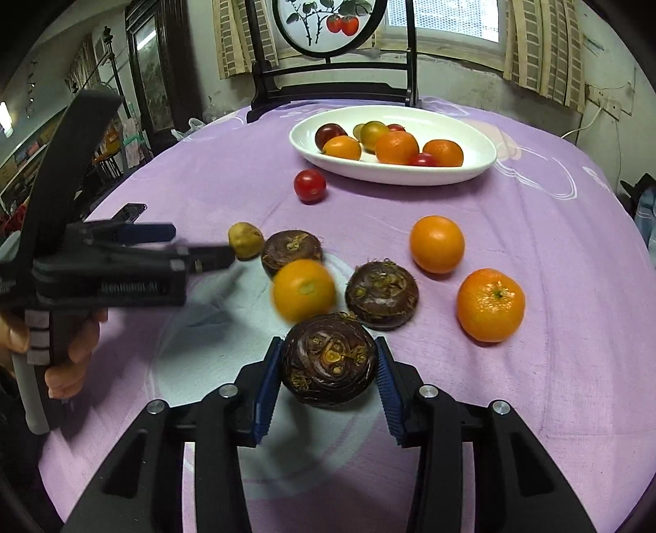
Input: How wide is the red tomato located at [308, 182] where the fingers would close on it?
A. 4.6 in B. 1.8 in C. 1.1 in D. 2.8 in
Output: C. 1.1 in
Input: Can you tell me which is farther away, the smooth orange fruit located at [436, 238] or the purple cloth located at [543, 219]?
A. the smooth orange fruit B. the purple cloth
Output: B. the purple cloth
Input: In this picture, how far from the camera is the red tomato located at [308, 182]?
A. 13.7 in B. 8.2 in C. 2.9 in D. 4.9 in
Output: B. 8.2 in
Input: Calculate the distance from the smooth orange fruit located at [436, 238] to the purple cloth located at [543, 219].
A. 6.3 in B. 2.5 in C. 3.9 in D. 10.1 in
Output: A. 6.3 in
